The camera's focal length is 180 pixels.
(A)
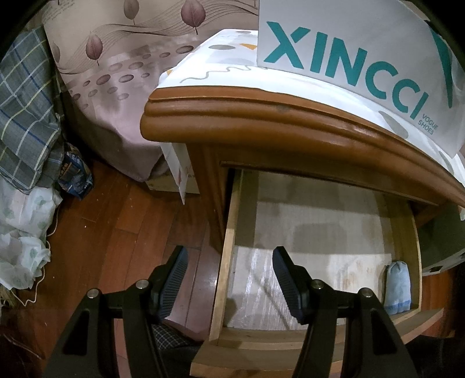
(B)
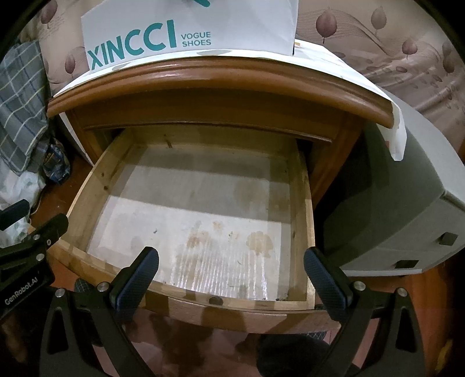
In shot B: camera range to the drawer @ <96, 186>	26.1 cm
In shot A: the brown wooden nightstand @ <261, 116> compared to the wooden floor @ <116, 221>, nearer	the brown wooden nightstand
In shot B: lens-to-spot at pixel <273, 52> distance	13.2 cm
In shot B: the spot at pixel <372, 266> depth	29.4 cm
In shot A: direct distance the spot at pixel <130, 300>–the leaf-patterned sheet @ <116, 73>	54.6 cm
